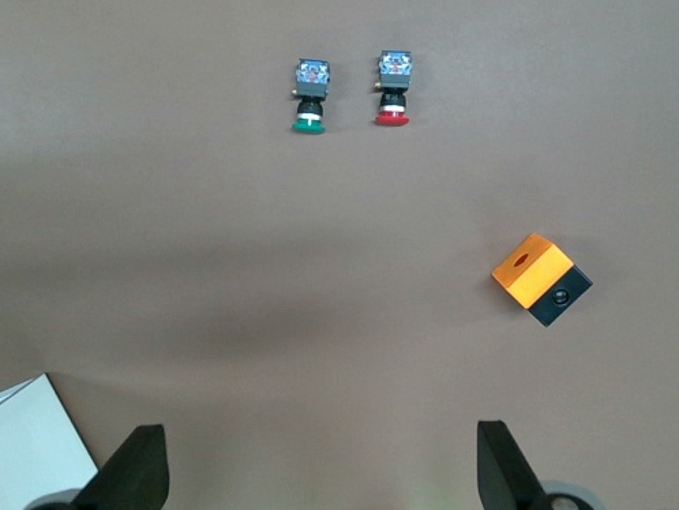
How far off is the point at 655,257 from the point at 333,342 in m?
0.41

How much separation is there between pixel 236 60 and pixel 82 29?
0.598ft

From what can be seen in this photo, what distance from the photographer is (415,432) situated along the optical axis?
698 mm

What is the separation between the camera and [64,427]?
2.254ft

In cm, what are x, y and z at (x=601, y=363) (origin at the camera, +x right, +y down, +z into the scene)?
(33.6, 13.9, 66.5)

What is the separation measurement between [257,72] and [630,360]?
0.59m

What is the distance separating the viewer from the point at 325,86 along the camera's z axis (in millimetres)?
587

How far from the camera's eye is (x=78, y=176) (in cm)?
64.7

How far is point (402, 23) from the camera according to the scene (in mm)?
592

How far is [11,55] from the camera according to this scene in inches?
24.39

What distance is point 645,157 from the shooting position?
60.8cm

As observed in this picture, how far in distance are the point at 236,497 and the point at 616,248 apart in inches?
23.40

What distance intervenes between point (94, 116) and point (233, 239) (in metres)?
0.22

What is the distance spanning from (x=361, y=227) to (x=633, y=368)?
39.4 centimetres

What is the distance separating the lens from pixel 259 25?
0.60 metres

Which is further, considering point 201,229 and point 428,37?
point 201,229

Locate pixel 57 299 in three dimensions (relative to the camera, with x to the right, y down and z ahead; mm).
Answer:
(-357, 56, 680)

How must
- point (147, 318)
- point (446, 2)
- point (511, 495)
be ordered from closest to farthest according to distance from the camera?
point (511, 495) < point (446, 2) < point (147, 318)

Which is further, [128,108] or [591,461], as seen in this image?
[591,461]

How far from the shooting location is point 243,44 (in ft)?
1.98

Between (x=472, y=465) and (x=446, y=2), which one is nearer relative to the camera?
(x=446, y=2)

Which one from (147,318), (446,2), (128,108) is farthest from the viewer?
(147,318)

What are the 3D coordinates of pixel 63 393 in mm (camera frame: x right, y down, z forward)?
(-361, 181, 705)
